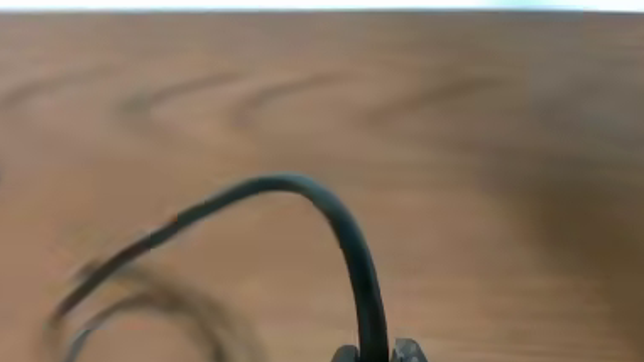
**Question:** What is the depth value of the spot at (223, 65)? Use mm. Just the number.
**Answer:** 460

**Question:** What is the depth value of the spot at (48, 114)? Use mm. Just the number.
**Answer:** 468

**Question:** What is the depth value of the spot at (345, 58)? Use mm. Just the number.
**Answer:** 444

**Question:** What is the depth value of the spot at (340, 31)? Use mm. Just the number.
**Answer:** 455

**Question:** What is the depth value of the spot at (174, 210)? Use mm. Just the number.
**Answer:** 416

**Question:** What is the depth value of the spot at (125, 185)? Use mm. Just the number.
**Answer:** 431

